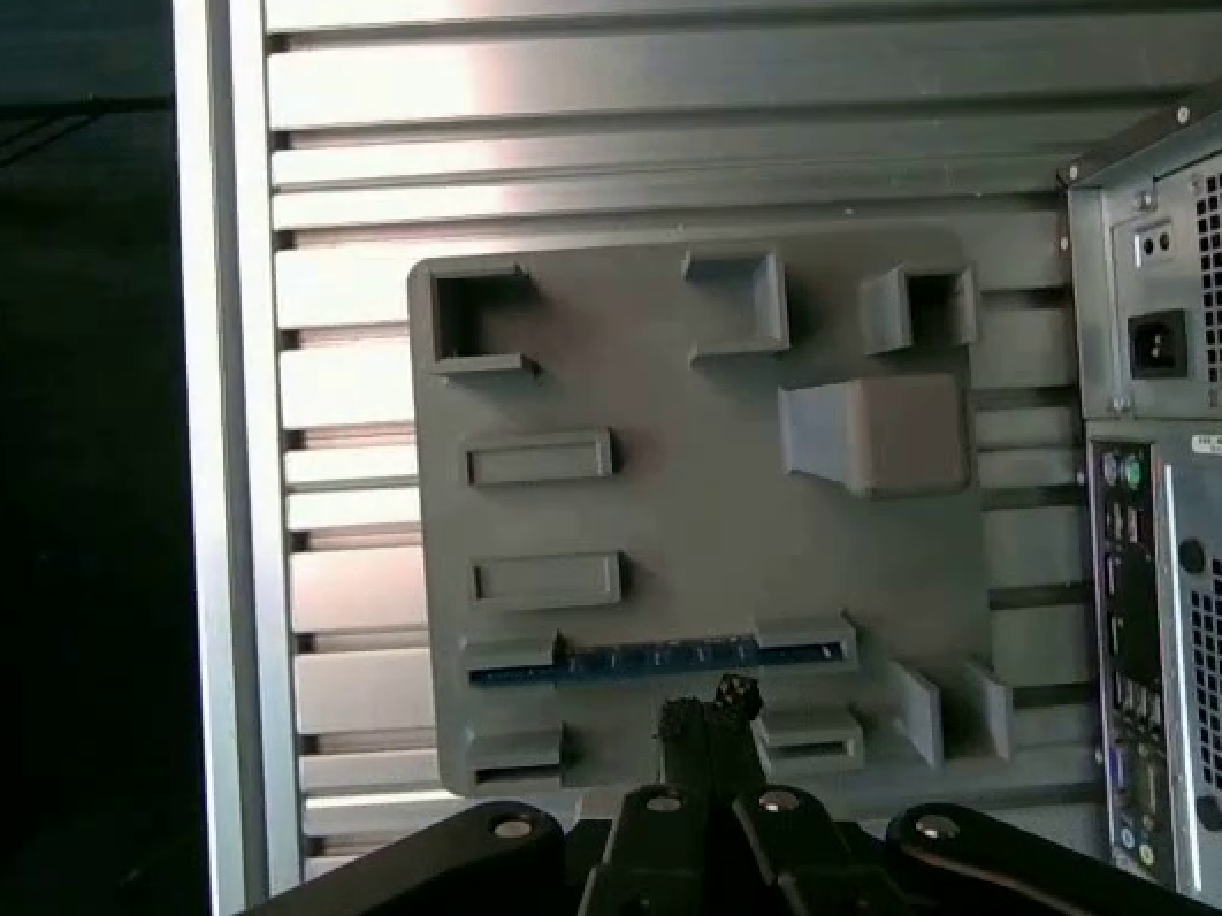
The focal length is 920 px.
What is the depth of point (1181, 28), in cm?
37.1
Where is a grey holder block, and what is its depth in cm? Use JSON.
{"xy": [887, 438], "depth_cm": 21.8}
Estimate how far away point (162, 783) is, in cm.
115.4
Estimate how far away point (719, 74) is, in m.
0.367
